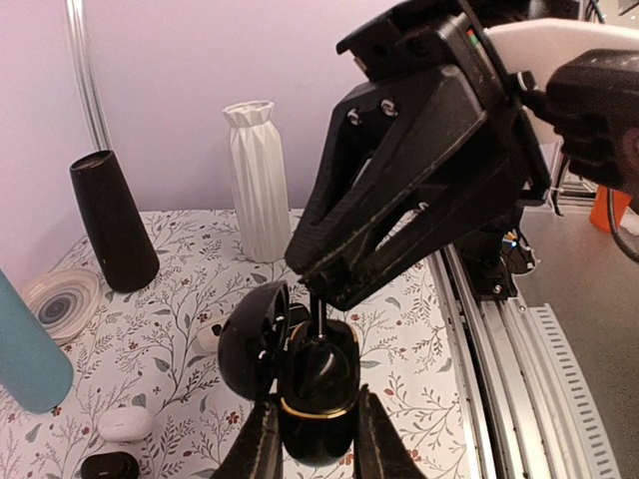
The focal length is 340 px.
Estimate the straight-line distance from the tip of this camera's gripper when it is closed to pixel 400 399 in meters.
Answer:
0.275

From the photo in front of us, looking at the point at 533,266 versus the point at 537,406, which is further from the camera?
the point at 533,266

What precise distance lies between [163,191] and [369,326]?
590mm

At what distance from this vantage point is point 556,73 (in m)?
0.069

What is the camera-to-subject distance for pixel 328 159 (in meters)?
0.127

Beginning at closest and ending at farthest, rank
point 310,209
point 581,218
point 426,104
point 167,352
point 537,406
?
1. point 426,104
2. point 310,209
3. point 537,406
4. point 167,352
5. point 581,218

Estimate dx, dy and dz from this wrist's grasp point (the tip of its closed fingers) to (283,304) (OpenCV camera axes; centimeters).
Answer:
(-1.1, -3.0, 0.9)

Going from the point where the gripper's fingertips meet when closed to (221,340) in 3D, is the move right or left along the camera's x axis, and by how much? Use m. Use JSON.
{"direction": "left", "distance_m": 0.027}

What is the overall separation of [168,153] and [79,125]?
226 mm

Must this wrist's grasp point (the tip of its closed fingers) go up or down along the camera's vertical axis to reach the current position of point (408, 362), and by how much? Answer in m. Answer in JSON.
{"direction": "down", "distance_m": 0.095}

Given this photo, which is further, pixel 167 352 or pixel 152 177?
pixel 152 177

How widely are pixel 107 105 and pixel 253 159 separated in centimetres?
47.9

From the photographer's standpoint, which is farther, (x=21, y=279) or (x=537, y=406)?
(x=21, y=279)

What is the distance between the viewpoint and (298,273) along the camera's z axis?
0.103 m

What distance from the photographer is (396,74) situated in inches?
4.48

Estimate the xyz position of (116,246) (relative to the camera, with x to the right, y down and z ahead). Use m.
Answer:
(-0.294, 0.018, 0.442)

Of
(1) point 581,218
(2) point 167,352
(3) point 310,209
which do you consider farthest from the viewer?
(1) point 581,218

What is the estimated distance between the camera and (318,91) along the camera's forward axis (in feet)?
1.965

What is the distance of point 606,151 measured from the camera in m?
0.065

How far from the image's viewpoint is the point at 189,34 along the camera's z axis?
550 millimetres

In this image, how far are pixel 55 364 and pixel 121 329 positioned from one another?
0.120 metres

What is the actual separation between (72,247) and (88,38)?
1.526ft

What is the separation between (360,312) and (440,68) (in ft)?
1.246

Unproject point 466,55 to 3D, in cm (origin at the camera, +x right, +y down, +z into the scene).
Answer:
(4.8, -5.7, 9.1)

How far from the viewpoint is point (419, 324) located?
0.410 meters

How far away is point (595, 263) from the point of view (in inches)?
18.34

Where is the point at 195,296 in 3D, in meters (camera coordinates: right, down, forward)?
(-0.179, 0.091, 0.475)
